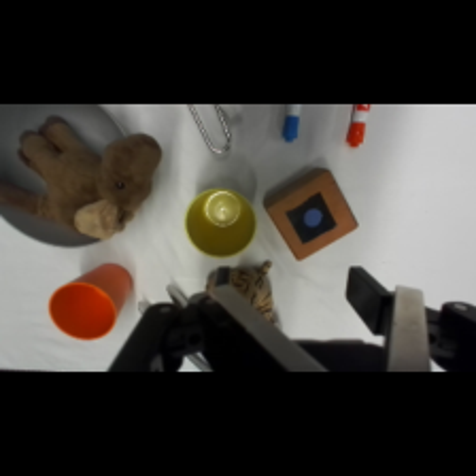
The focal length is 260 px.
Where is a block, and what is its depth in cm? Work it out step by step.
Position in the image: (311, 213)
Edge pixels: (281, 231), (341, 195)
Span in the image = √((341 - 281)² + (231 - 195)²) = 70 px
Actual span ≈ 8.6 cm
Distance = focal length × actual span / span in the image = 260 × 8.6 / 70 = 31.9 cm
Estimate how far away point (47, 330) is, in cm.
41.7
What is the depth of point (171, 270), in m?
0.388
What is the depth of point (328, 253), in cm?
38.1
